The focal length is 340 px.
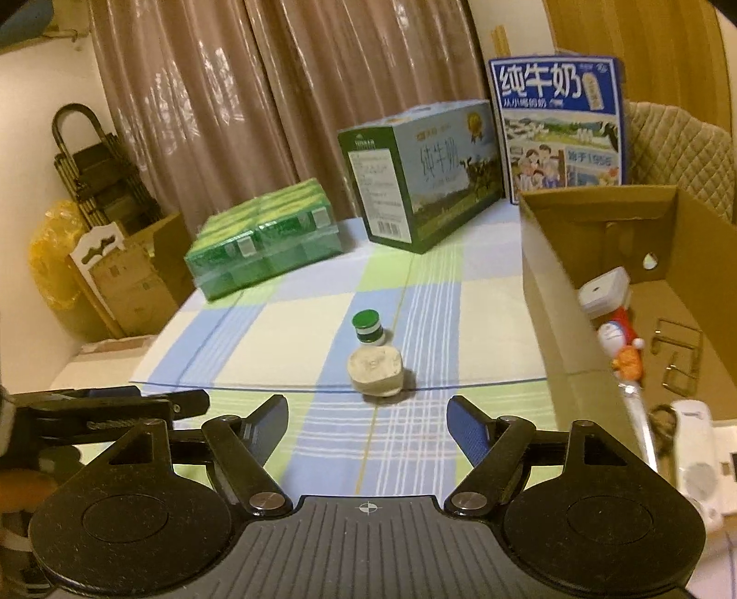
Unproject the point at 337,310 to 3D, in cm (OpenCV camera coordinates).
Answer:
(-4.1, -1.2, 46.0)

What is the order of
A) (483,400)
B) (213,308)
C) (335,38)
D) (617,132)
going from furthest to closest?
(335,38)
(213,308)
(617,132)
(483,400)

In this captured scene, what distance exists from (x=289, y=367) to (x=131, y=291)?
1078mm

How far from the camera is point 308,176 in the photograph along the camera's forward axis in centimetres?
138.7

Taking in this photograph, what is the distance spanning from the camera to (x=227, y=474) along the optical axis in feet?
0.212

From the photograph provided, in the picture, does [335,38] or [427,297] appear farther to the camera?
[335,38]

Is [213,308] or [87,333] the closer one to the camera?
[213,308]

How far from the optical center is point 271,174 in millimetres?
1503

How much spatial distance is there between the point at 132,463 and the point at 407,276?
444mm

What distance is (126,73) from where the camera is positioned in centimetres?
114.9

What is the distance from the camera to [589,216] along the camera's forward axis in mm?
302

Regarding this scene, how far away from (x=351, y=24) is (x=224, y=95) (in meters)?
0.664

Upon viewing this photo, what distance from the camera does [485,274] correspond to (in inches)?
17.27

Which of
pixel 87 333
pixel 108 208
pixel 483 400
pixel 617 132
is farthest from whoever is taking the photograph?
pixel 108 208

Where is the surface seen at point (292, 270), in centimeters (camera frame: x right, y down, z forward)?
(-13.1, -8.4, 58.6)

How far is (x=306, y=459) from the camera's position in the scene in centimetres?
28.6

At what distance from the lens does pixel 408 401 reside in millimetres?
313

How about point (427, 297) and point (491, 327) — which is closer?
point (491, 327)

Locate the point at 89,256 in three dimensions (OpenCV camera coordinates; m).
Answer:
(-1.200, -0.268, 1.109)

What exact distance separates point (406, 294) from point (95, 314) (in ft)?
4.744

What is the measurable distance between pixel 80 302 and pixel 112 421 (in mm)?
1524

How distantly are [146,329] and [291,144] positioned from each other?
38.37 inches

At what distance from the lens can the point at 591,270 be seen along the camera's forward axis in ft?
1.116
